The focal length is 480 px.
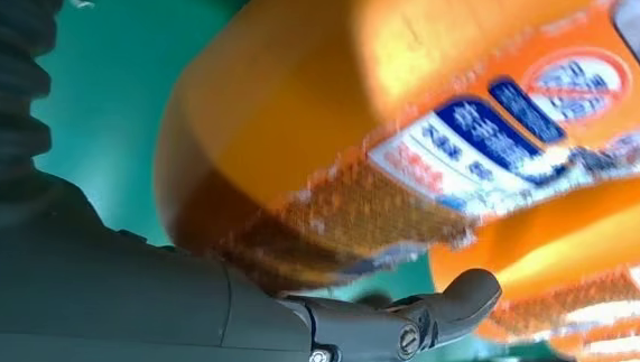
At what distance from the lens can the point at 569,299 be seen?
7.00 inches

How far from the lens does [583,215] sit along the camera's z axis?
0.518 feet

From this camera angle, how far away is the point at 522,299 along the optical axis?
0.185m

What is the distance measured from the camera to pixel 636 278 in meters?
0.160

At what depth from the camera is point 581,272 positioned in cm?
16.6

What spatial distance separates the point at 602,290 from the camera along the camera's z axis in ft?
0.555

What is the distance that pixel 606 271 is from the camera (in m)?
0.161
